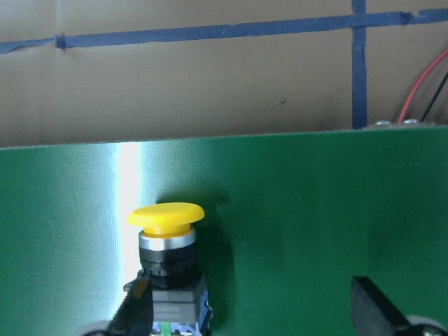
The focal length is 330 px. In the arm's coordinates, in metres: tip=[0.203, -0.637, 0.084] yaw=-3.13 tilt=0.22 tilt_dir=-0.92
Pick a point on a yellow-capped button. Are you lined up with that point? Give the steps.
Yellow-capped button: at (162, 220)
Spot straight below the gripper: (251, 273)
Gap right in the image ≈ -0.043 m
Gap up in the image ≈ 0.032 m
Image right, in the arm's axes = (cos(yaw), sin(yaw)) = (cos(-3.13), sin(-3.13)) = (-1.000, -0.012)
Image up, in the arm's axes = (-sin(yaw), cos(yaw)) = (0.012, -1.000)
Move = gap right * image right + gap up * image up = -0.043 * (-1.000, -0.012) + 0.032 * (0.012, -1.000) = (0.043, -0.031) m
Goal = tip + move = (0.203, -0.637) + (0.043, -0.031) = (0.246, -0.668) m
Length of the move = sqrt(0.043^2 + (-0.031)^2) = 0.053 m
Lined up (within 0.02 m)? 0.053 >= 0.02, so no
